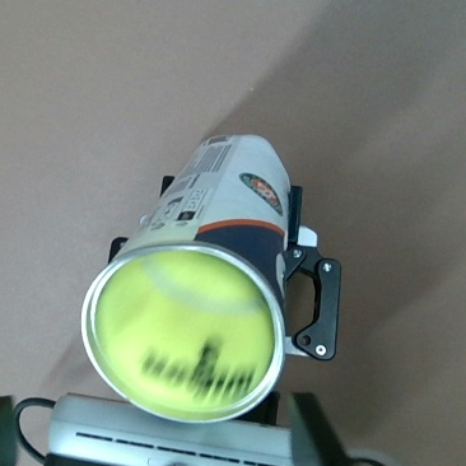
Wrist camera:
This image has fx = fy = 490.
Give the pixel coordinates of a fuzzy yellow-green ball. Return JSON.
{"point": [183, 331]}

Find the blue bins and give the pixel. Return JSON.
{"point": null}

